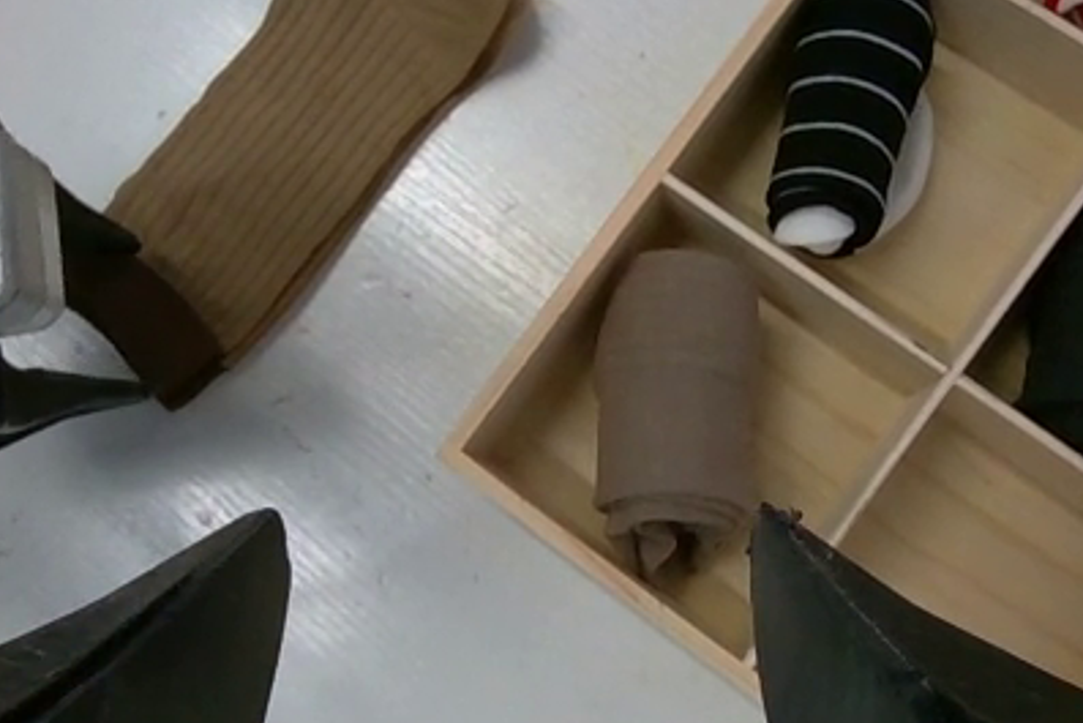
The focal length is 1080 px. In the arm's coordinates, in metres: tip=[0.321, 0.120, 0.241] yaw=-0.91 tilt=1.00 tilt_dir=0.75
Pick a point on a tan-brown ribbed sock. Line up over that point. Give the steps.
Tan-brown ribbed sock: pixel (386, 20)
Going straight down, the gripper lands at: (617, 534)
Offset right in the picture ≈ -0.089 m
Offset up in the picture ≈ 0.191 m
Picture right, in the arm's axes = (cos(yaw), sin(yaw)) = (cos(-0.91), sin(-0.91)) = (0.614, -0.790)
Picture up, in the arm's axes = (-sin(yaw), cos(yaw)) = (0.790, 0.614)
Move = offset right × picture right + offset up × picture up = -0.089 × (0.614, -0.790) + 0.191 × (0.790, 0.614) = (0.096, 0.188) m
Target = tip + move = (0.321, 0.120) + (0.096, 0.188) = (0.417, 0.308) m
Distance to move = √(0.096² + 0.188²) = 0.211 m
Already lined up (within 0.02 m)? 0.211 ≥ 0.02, so no
